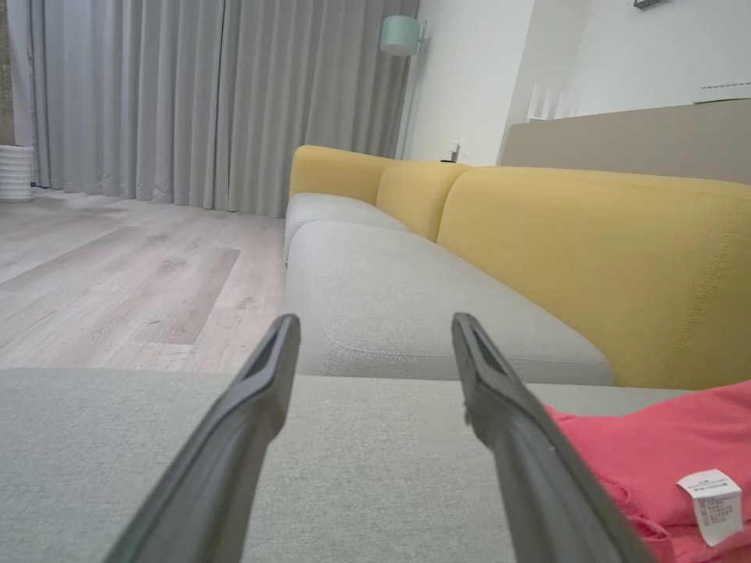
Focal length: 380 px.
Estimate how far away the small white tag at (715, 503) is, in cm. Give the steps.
Actual size ≈ 2.7 cm
Endpoints: (695, 513), (741, 491)
Size in the image = √((741 - 695)² + (513 - 491)²) = 51 px
Distance from the camera = focal length × actual size / size in the image = 380 × 2.7 / 51 = 20.1 cm
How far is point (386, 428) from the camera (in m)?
0.320
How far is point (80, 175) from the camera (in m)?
3.038
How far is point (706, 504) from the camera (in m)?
0.205
